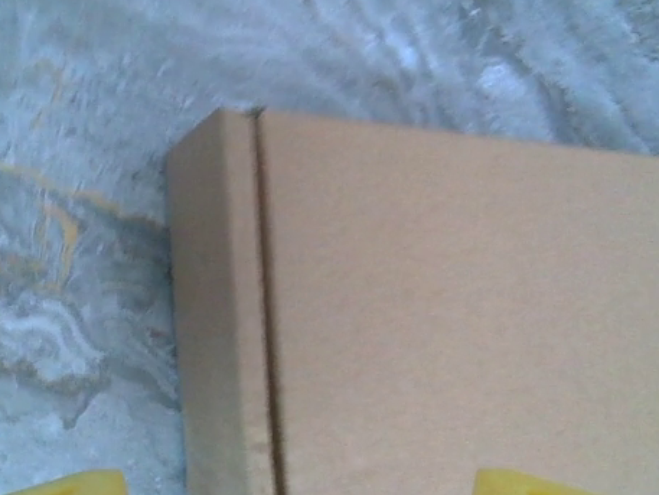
The 3D distance between the narrow side strip seen at (219, 374) and point (310, 461) comes to 3 cm.
The scene depth at the narrow side strip seen at (219, 374) is 14 cm.
From the viewpoint of this photo, point (320, 55) is 22 cm away.
Of point (586, 406) and point (372, 452), the one sitting further away is point (586, 406).
The range from the camera to point (645, 13) is 36 cm.
The range from the camera to point (310, 461) is 14 cm.
In the real scene, point (159, 347) and point (372, 452) are separated by 7 cm, point to point.
The estimated distance from point (193, 169) to point (645, 13) is 33 cm.
